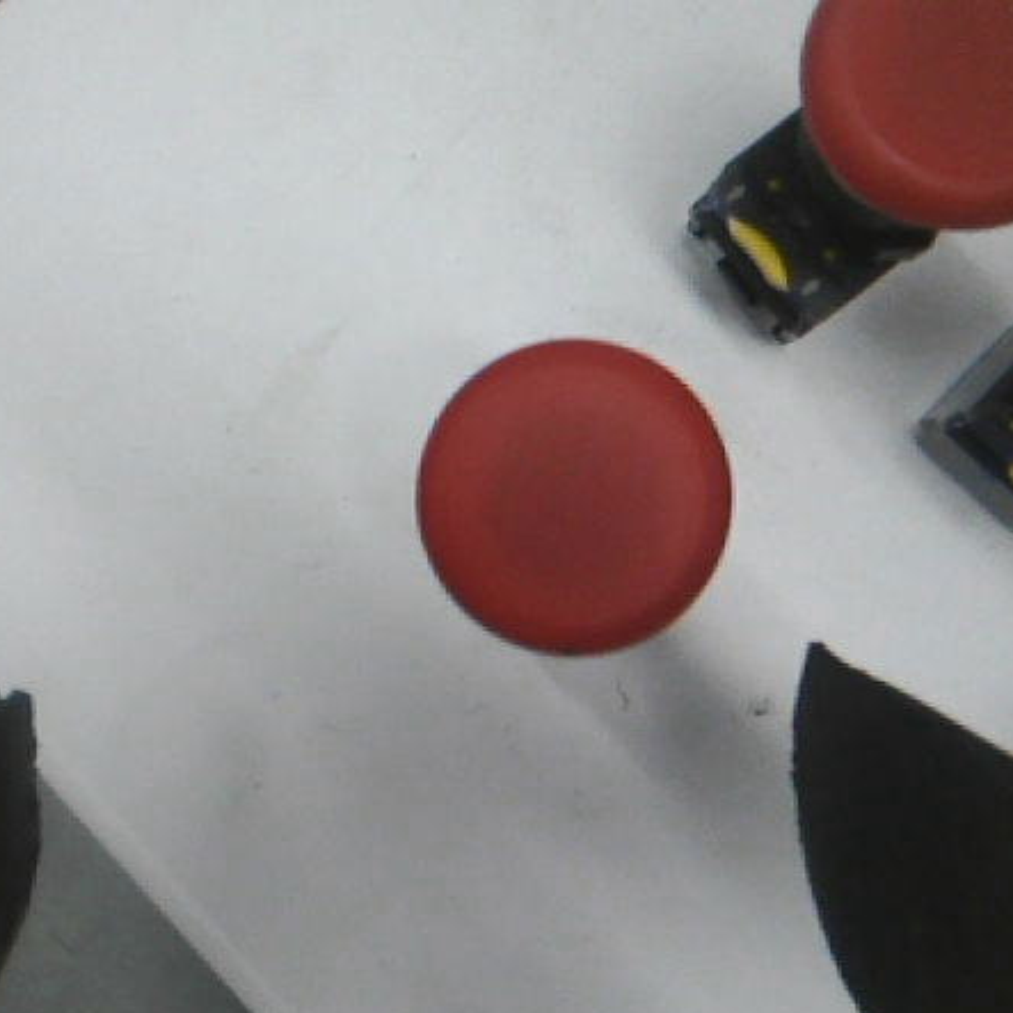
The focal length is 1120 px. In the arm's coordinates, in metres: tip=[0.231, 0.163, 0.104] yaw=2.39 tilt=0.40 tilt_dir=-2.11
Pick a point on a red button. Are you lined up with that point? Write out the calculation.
Red button: at (575, 469)
Where the gripper would land: (439, 697)
Error right in the image ≈ 0.018 m
Error up in the image ≈ 0.039 m
Image right, in the arm's axes = (cos(yaw), sin(yaw)) = (cos(2.39), sin(2.39)) = (-0.731, 0.683)
Image up, in the arm's axes = (-sin(yaw), cos(yaw)) = (-0.683, -0.731)
Move = error right × image right + error up × image up = 0.018 × (-0.731, 0.683) + 0.039 × (-0.683, -0.731) = (-0.040, -0.016) m
Target = tip + move = (0.231, 0.163) + (-0.040, -0.016) = (0.191, 0.147) m
Distance to move = √((-0.040)² + (-0.016)²) = 0.043 m
Lined up (within 0.02 m)? 0.043 ≥ 0.02, so no
